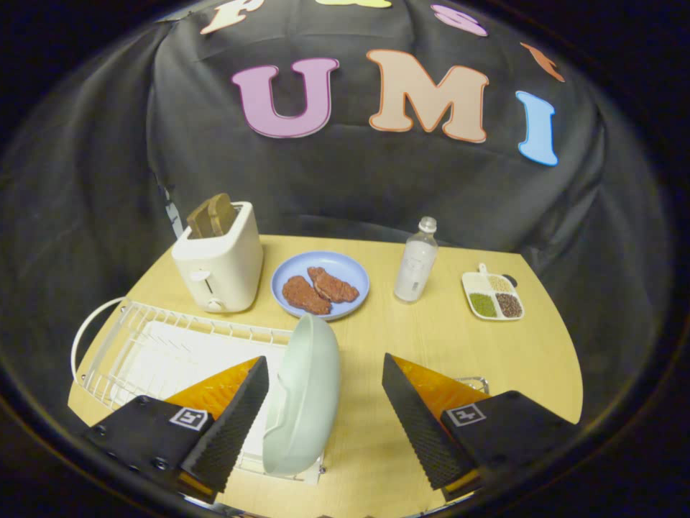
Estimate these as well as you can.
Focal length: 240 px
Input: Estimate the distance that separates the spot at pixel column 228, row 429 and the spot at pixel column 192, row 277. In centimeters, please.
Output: 33.0 cm.
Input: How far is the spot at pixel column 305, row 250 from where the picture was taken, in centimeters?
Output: 59.5 cm.
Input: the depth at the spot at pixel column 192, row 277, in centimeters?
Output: 32.1 cm.
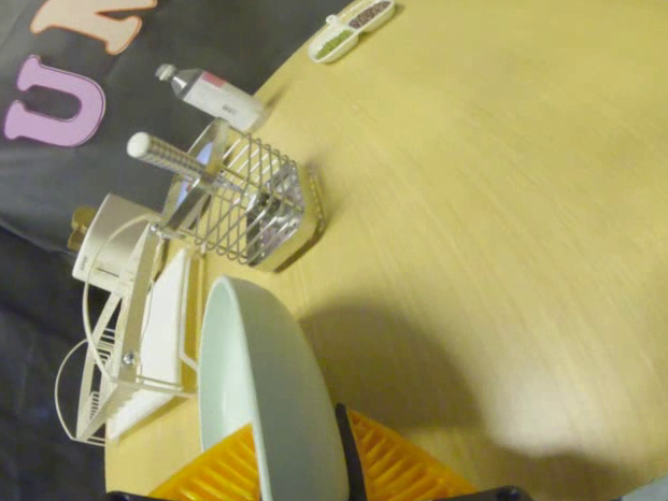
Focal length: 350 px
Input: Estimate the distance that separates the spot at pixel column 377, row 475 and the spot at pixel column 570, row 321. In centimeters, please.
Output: 9.5 cm.
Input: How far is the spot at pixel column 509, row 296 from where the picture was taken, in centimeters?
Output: 13.6 cm.
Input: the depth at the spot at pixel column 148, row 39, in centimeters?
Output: 58.1 cm.
